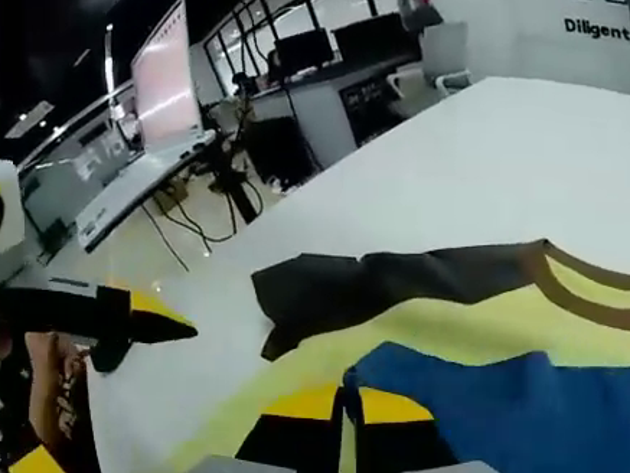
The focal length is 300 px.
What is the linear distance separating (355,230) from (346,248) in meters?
0.03

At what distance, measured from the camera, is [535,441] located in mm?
101

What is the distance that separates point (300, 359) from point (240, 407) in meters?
0.06

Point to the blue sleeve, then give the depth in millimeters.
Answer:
[554, 421], 103 millimeters

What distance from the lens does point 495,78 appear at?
28.58 inches

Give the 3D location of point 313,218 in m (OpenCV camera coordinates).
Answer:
(-0.002, -0.022, 0.380)

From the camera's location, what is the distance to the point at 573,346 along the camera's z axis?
0.425 feet

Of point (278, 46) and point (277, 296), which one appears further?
point (278, 46)

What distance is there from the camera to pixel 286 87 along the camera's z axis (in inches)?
88.58

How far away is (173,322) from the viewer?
172mm

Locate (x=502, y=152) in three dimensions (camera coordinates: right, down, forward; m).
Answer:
(0.259, -0.122, 0.357)

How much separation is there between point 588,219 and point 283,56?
8.725 ft

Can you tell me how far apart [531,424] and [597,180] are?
30.2 centimetres

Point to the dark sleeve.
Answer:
(366, 284)

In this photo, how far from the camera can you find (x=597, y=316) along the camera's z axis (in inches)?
5.27

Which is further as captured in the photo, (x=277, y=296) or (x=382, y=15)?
(x=382, y=15)

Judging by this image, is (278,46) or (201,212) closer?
(278,46)

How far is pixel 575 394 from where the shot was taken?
0.11 meters

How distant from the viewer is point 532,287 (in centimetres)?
17.8
